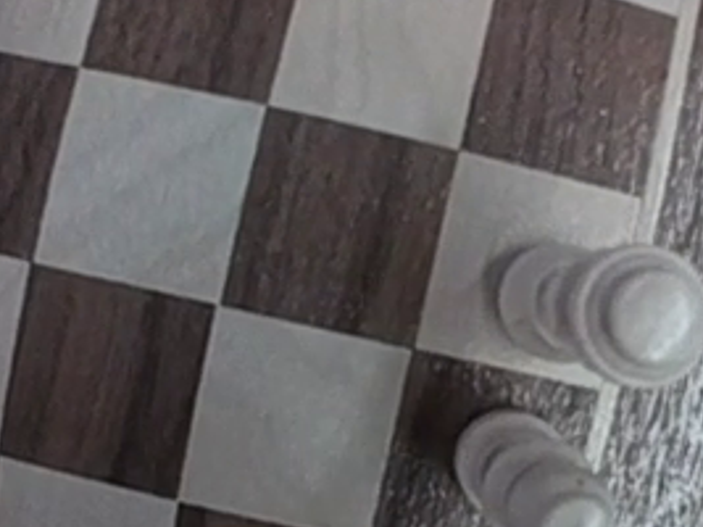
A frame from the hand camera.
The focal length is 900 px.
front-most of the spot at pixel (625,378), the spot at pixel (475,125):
the spot at pixel (625,378)
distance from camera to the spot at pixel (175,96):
13.3 centimetres
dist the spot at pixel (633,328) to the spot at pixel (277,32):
7.4 centimetres
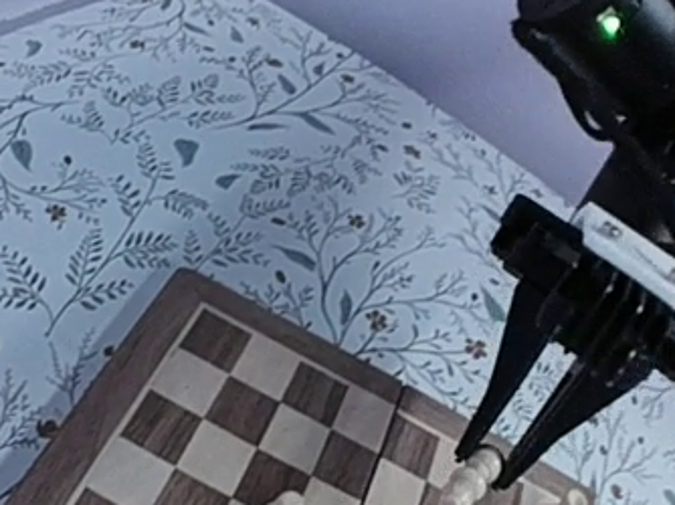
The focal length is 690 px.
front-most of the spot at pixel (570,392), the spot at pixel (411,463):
the spot at pixel (570,392)
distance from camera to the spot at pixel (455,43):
69.2 centimetres
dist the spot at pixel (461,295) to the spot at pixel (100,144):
28.0 centimetres
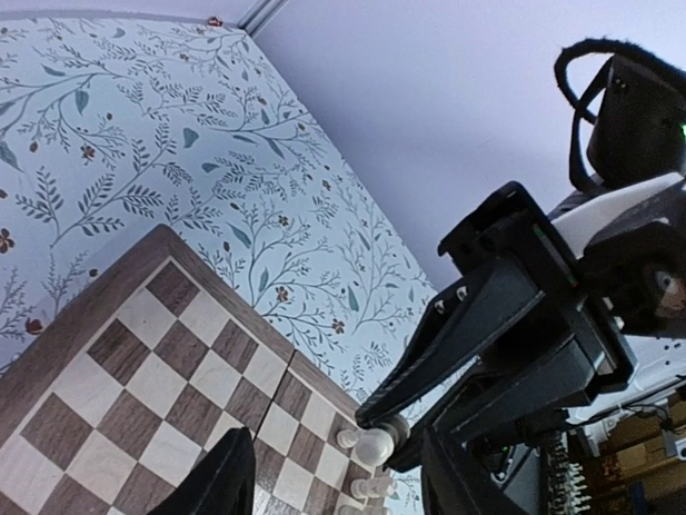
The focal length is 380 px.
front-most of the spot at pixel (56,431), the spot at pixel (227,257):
the spot at pixel (56,431)
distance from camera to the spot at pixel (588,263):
9.7 centimetres
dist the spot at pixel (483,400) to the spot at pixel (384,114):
55.0 centimetres
